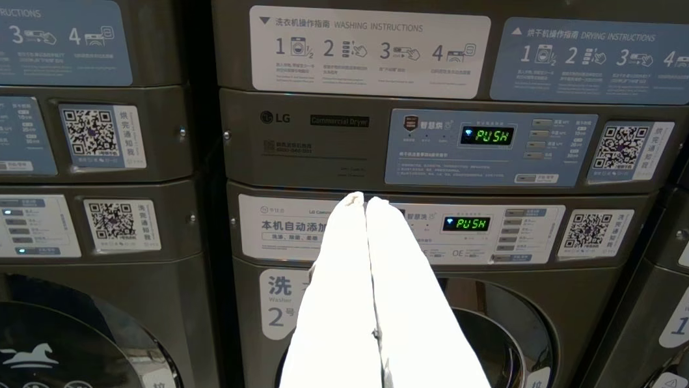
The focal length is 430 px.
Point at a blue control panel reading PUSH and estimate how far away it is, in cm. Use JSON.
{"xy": [457, 148], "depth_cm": 57.5}
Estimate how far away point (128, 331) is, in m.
0.74
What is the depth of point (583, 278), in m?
0.71
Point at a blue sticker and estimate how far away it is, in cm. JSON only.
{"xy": [572, 60], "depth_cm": 52.8}
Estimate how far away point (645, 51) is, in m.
0.53
